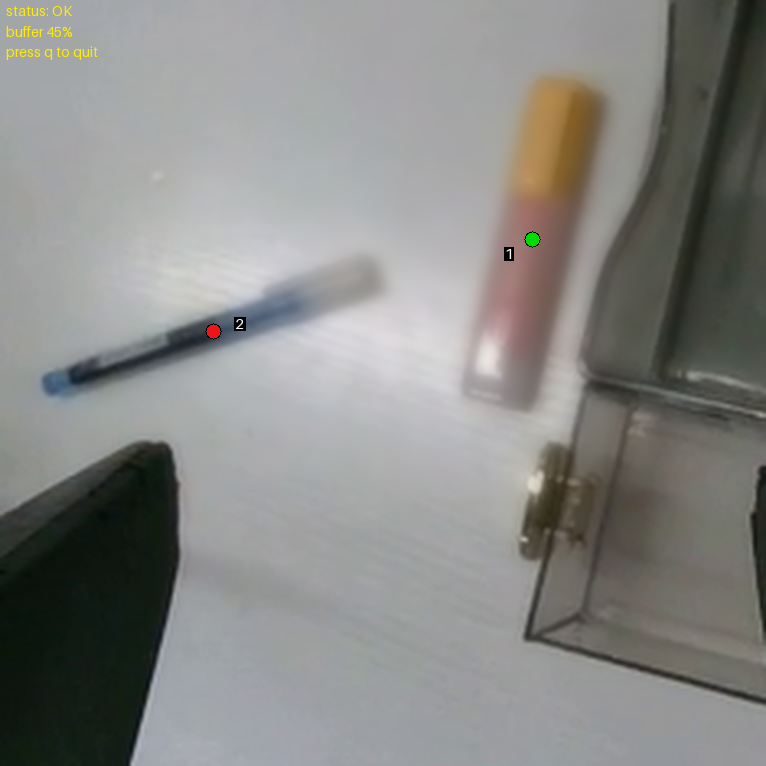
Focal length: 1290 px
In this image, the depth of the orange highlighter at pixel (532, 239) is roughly 0.45 metres.
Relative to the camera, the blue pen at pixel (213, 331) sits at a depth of 0.48 metres.
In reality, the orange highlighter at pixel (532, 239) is 0.03 metres wide.
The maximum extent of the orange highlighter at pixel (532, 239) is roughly 0.11 metres.
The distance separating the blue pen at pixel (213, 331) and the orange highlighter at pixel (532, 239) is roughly 0.13 metres.
